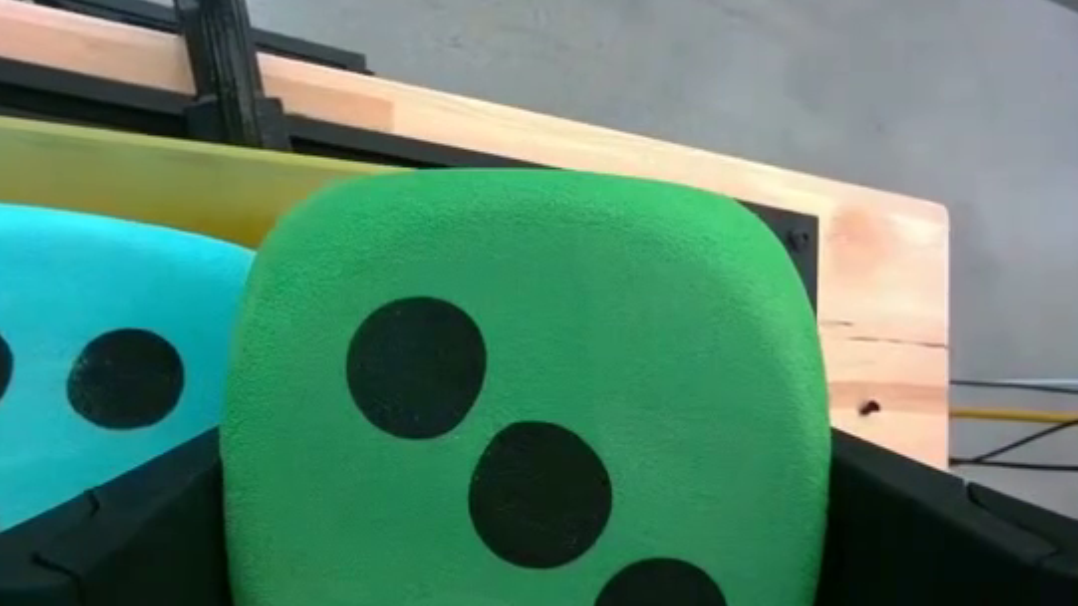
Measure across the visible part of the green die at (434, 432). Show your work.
True size ≈ 7.4 cm
Endpoints: (222, 432), (827, 432)
Apparent size = 827 - 222 = 605 px
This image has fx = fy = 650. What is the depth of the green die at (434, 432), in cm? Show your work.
Depth = focal length * true size / apparent size = 650 * 7.4 / 605 = 8.0 cm
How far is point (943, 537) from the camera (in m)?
0.068
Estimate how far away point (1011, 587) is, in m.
0.060
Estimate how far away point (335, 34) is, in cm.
106.9
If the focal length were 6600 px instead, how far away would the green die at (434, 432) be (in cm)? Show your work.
Depth = focal length * true size / apparent size = 6600 * 7.4 / 605 = 80.7 cm
